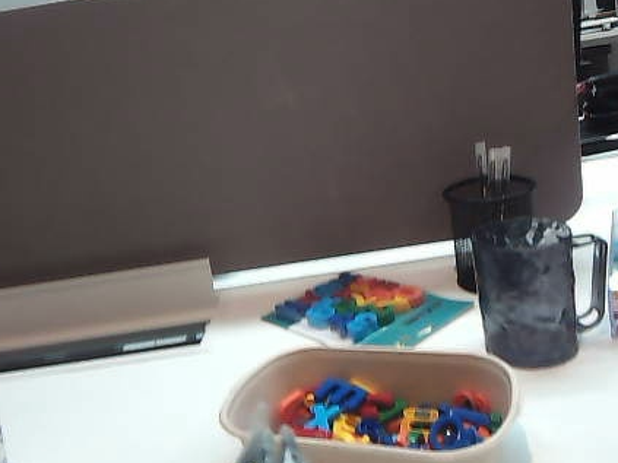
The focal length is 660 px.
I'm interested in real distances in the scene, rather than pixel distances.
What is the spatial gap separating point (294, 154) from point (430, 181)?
154mm

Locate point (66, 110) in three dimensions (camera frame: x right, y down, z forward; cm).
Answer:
(-25.9, -13.0, 71.7)

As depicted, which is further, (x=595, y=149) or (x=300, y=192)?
(x=595, y=149)

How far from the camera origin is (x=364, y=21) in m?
0.676

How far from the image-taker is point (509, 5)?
66.6 cm

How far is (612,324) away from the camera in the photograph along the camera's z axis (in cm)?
53.5

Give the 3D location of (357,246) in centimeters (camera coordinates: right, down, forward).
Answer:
(5.5, 1.7, 76.1)

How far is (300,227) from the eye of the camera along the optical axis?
0.755m

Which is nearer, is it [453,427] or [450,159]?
[453,427]

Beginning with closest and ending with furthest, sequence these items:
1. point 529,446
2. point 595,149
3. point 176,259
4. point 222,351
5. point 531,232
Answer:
point 529,446 < point 531,232 < point 222,351 < point 176,259 < point 595,149

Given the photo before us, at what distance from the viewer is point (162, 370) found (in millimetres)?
622

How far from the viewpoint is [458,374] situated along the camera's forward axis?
1.490ft

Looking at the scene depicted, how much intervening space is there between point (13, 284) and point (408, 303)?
459mm

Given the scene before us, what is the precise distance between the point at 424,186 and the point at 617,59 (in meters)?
3.221

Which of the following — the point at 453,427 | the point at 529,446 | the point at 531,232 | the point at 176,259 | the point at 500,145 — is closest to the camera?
the point at 453,427

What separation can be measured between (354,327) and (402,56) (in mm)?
289

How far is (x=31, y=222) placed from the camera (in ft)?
2.499

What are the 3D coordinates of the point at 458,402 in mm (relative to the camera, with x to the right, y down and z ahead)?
(100, 115, 452)

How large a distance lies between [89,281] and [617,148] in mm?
857

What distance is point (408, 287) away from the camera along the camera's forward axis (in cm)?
67.6

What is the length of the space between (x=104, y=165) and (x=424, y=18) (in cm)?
38.0

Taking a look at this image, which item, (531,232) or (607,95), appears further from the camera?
(607,95)

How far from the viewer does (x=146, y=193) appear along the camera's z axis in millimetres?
746
